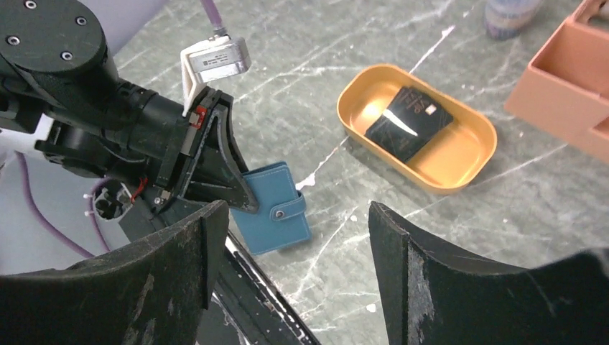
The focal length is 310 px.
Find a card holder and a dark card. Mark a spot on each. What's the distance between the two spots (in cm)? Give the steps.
Card holder: at (273, 228), depth ~ 36.0 cm
Dark card: at (415, 118), depth ~ 38.4 cm
Difference across the image ~ 21.6 cm
Depth difference = 38.4 - 36.0 = 2.4 cm
Straight-line distance = sqrt(difference across the image**2 + depth difference**2) = sqrt(21.6**2 + 2.4**2) = 21.7 cm
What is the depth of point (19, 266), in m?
0.53
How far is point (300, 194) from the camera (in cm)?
35.7
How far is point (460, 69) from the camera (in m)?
0.42
